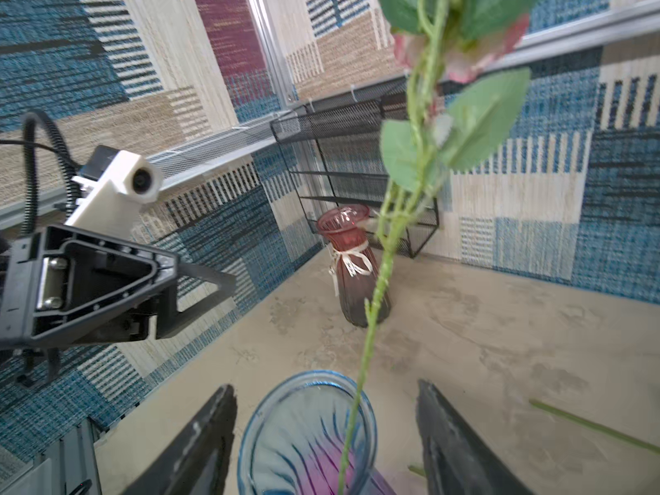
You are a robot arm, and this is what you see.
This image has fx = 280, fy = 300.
In the camera view, which way is the dark red vase seen at [340, 220] from the pink bloom seen at [486, 52]: left or right?
(1) right
(2) left
2
quick one: in the image, would the pink bloom seen at [486, 52] go down or up to get to the dark red vase seen at [340, 220]?
(1) down
(2) up
1
The dark red vase seen at [340, 220] is staying where it is; to get the pink bloom seen at [486, 52] there, must it go farther from the camera or closer to it?
(1) farther
(2) closer
1
